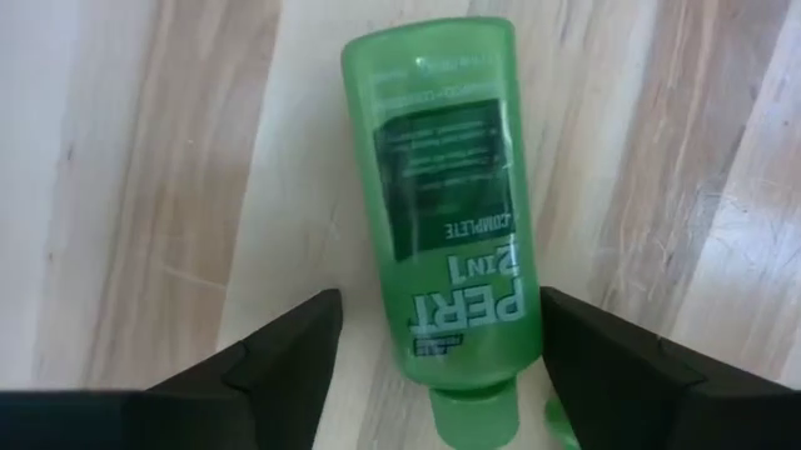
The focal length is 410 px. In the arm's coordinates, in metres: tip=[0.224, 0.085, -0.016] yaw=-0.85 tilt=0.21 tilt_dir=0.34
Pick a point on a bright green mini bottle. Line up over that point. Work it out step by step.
Bright green mini bottle: pixel (429, 70)
Where the gripper would land: (440, 299)
Gap right in the picture ≈ -0.006 m
Gap up in the picture ≈ 0.055 m
Picture right, in the arm's axes = (cos(yaw), sin(yaw)) = (cos(-0.85), sin(-0.85)) = (0.660, -0.751)
Picture up, in the arm's axes = (-sin(yaw), cos(yaw)) = (0.751, 0.660)
Move = gap right × picture right + gap up × picture up = -0.006 × (0.660, -0.751) + 0.055 × (0.751, 0.660) = (0.037, 0.041) m
Goal = tip + move = (0.224, 0.085) + (0.037, 0.041) = (0.261, 0.126) m
Length of the move = √(0.037² + 0.041²) = 0.055 m
Lined up before moving (within 0.02 m)? 0.055 ≥ 0.02, so no
